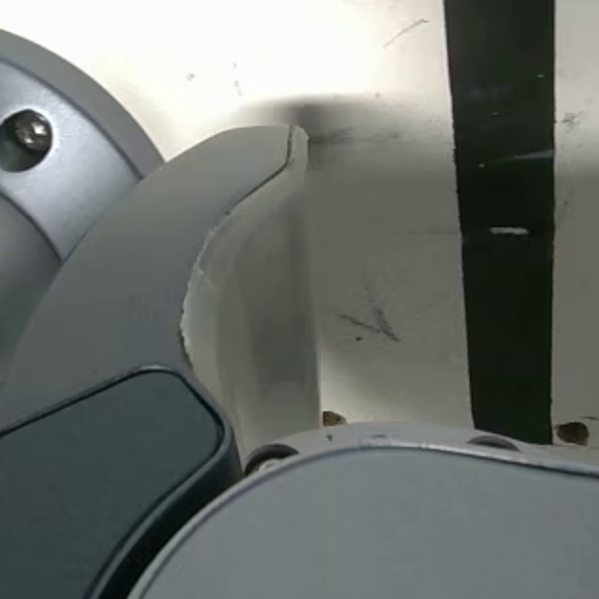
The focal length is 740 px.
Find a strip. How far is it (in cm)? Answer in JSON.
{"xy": [502, 126], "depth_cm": 14.7}
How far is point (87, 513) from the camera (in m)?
0.06
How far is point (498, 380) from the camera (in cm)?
18.4
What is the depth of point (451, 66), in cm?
14.3
